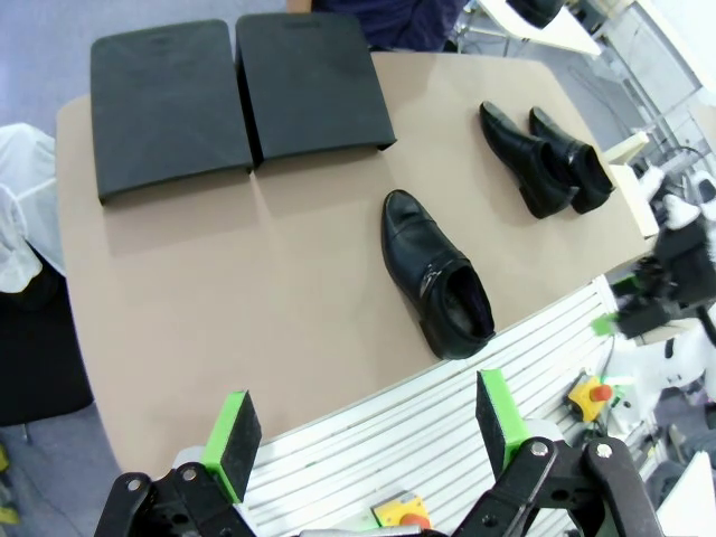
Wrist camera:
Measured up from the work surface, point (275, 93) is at 8.5cm.
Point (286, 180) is 0.0cm above the work surface.
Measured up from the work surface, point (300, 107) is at 7.9cm.
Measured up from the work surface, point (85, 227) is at 0.0cm.
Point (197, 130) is 7.7cm above the work surface.
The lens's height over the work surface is 52.5cm.
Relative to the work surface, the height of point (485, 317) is 8.2cm.
